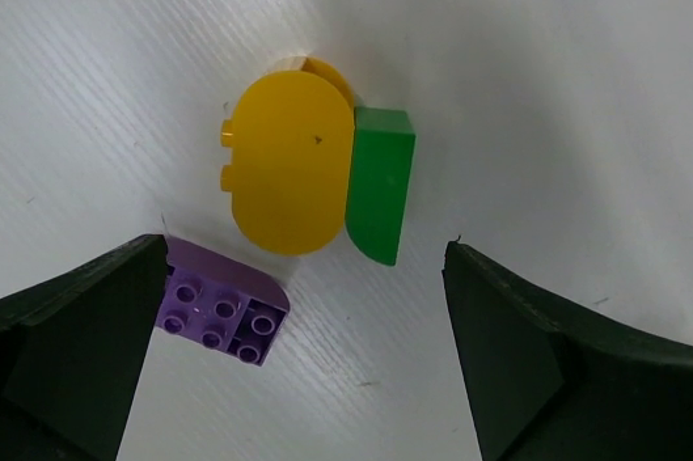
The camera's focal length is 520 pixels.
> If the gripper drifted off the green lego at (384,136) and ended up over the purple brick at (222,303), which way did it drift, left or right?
left
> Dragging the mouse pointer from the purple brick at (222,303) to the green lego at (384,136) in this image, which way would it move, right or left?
right
